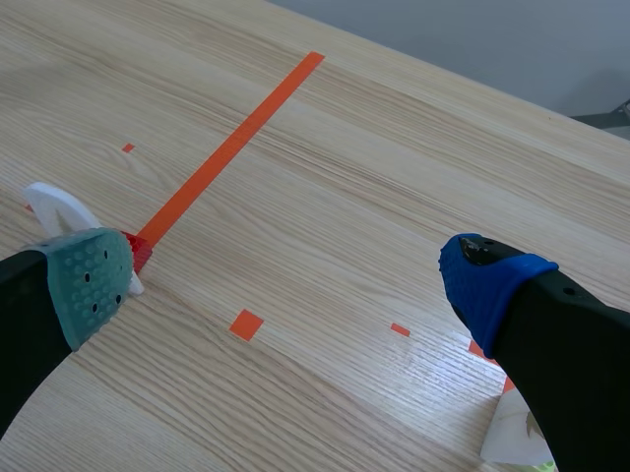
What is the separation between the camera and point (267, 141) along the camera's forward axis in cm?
40.0

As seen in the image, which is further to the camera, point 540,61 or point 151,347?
point 540,61

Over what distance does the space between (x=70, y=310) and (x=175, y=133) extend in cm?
34.1

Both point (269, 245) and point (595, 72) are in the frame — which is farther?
point (595, 72)

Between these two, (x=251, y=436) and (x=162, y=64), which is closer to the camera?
(x=251, y=436)

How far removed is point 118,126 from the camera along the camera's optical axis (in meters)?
0.393

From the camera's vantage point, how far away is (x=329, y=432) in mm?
270

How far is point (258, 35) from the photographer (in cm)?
48.7

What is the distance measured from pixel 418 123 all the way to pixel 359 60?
121 mm

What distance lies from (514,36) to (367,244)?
115.1cm

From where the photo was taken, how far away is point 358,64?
0.474 metres

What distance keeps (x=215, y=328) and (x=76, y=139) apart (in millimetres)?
248

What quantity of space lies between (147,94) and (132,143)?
0.233ft

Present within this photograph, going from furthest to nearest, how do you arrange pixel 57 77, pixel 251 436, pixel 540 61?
1. pixel 540 61
2. pixel 57 77
3. pixel 251 436

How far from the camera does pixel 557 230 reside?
14.79 inches

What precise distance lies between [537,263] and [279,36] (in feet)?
1.607

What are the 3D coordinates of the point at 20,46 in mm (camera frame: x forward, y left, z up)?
(441, 349, 218)

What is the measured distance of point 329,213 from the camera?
0.362 meters

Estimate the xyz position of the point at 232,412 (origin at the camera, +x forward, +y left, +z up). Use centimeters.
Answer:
(27.1, 6.3, -12.6)

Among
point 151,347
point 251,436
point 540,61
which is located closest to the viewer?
point 251,436

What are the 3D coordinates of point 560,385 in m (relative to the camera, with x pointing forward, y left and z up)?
(0.074, -0.047, -0.030)

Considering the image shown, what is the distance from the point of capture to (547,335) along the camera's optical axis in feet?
0.252

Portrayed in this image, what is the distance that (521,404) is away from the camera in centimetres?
25.5
